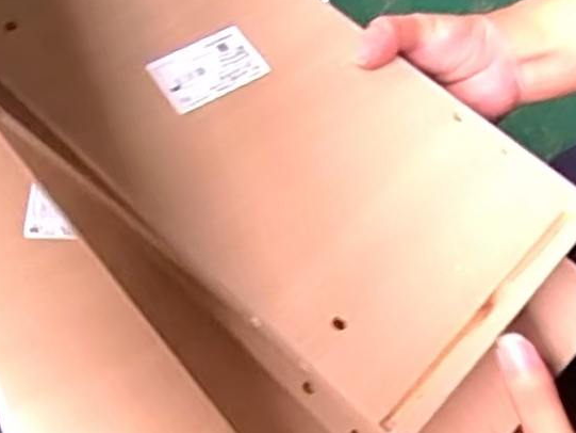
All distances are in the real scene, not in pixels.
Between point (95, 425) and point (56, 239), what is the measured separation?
0.12m

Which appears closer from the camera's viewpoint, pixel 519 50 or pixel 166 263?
pixel 166 263

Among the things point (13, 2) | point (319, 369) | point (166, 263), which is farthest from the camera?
point (13, 2)

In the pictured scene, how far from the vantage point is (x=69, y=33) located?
43.6 centimetres

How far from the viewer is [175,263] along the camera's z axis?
394 mm

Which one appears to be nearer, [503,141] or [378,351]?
[378,351]

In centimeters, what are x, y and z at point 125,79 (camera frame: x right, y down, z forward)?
(-9.3, -7.8, 42.4)

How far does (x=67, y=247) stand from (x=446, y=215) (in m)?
0.24

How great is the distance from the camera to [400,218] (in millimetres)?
393

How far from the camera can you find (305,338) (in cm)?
35.6

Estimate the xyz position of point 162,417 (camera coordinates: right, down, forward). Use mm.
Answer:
(-73, 117, 441)

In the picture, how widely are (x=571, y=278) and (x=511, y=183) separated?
0.06 m

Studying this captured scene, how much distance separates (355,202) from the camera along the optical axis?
1.296 feet

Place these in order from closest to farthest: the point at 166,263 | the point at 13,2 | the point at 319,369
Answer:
the point at 319,369, the point at 166,263, the point at 13,2

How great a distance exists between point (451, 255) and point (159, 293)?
156 mm

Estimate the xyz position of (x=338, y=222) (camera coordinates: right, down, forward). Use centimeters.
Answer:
(2.6, 0.3, 38.9)

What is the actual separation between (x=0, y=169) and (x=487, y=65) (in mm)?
324

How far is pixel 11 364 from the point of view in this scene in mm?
452

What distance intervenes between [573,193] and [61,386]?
0.31m

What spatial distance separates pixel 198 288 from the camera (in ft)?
1.29

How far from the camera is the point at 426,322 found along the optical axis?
366 millimetres

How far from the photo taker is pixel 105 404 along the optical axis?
0.44 m

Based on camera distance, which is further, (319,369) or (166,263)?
(166,263)
